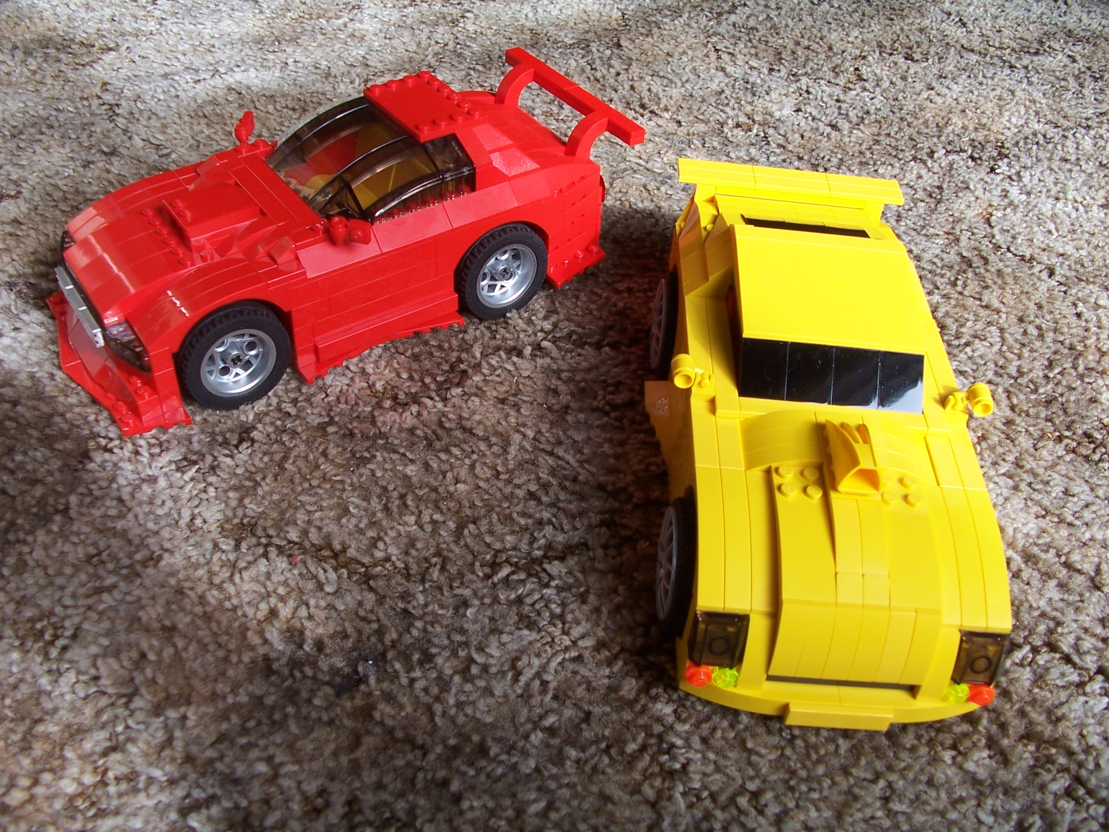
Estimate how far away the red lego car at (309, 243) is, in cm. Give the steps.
Endpoints: (58, 330), (643, 130)
Physical size ≈ 26.0 cm
Apparent size = √((643 - 58)² + (330 - 130)²) = 618 px
Focal length ≈ 1120 px
Depth = focal length · physical size / apparent size = 1120 · 26.0 / 618 = 47.1 cm
